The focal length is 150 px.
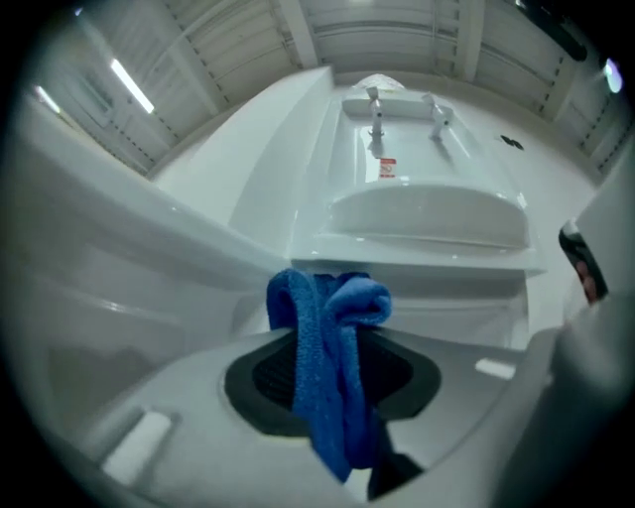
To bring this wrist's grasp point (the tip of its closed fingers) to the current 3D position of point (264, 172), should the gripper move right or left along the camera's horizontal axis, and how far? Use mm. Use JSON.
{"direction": "left", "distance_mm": 138}

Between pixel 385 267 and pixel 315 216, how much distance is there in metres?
0.078

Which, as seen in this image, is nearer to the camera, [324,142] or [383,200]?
[383,200]

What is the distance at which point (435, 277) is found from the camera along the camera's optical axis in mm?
116

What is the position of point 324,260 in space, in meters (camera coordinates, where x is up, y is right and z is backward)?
(-0.006, 0.002, -0.125)

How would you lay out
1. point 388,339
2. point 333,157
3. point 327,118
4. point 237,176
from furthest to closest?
point 237,176, point 327,118, point 333,157, point 388,339

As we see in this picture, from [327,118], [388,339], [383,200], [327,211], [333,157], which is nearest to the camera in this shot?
[388,339]

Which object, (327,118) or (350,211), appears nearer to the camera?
(350,211)

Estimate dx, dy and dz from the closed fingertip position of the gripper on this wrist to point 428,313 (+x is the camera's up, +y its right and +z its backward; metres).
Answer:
(-0.007, 0.098, -0.018)

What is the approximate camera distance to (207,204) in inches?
11.05

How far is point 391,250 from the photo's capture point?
113mm

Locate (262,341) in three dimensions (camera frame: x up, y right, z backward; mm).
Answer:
(-52, -35, -77)

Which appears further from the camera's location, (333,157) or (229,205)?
(229,205)

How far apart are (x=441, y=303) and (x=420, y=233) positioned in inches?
3.25

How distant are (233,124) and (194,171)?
1.088ft

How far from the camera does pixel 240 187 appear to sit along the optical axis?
273mm

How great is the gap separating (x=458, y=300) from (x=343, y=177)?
199 millimetres

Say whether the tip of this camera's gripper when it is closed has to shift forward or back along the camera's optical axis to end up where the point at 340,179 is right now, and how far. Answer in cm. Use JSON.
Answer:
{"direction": "forward", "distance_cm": 7.0}

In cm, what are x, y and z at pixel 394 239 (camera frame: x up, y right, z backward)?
(1.1, 5.8, -11.4)

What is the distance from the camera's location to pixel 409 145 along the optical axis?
196 mm

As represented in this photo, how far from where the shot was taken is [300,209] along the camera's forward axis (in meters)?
0.146

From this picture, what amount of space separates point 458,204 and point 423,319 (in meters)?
0.112

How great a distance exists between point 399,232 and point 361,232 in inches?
1.21

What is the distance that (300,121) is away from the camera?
38.8 centimetres

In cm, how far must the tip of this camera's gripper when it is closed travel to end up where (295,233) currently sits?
8.4

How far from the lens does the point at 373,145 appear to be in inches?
8.17

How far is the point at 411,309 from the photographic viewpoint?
5.23 inches
